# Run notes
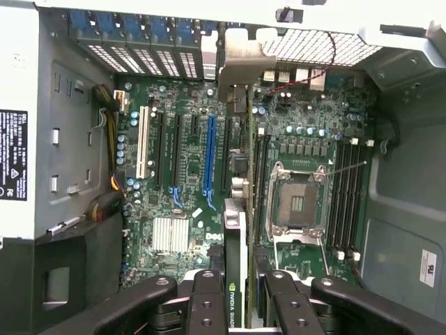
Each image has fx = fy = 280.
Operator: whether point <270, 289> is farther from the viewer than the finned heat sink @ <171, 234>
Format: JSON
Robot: {"answer": false}
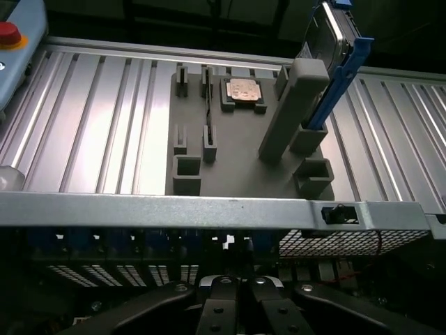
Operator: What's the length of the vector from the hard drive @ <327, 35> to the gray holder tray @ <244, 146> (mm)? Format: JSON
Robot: {"answer_mm": 162}
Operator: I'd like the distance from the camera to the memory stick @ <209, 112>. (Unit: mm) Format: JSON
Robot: {"answer_mm": 375}
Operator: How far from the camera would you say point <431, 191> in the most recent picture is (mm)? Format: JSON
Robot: {"answer_mm": 375}
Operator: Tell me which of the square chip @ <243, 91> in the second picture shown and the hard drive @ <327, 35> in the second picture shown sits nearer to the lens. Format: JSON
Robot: {"answer": "hard drive"}
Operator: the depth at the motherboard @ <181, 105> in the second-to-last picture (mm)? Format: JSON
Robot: {"answer_mm": 341}
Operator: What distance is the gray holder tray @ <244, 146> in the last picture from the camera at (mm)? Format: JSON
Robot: {"answer_mm": 375}
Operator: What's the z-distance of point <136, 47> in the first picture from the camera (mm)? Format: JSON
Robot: {"answer_mm": 239}
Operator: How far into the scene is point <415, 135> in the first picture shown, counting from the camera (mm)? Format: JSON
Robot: {"answer_mm": 278}
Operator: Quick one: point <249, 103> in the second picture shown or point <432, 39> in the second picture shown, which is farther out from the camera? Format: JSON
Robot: {"answer": "point <432, 39> in the second picture shown"}
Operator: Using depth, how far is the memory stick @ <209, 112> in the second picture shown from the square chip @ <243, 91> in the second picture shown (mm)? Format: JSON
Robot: {"answer_mm": 70}
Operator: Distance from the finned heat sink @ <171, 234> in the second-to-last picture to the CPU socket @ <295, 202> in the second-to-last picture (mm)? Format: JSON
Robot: {"answer_mm": 164}
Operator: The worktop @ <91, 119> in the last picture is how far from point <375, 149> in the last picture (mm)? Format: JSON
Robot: {"answer_mm": 409}
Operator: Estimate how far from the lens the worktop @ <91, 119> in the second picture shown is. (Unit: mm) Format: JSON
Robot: {"answer_mm": 372}
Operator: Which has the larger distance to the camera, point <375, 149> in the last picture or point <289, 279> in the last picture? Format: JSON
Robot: {"answer": "point <375, 149> in the last picture"}
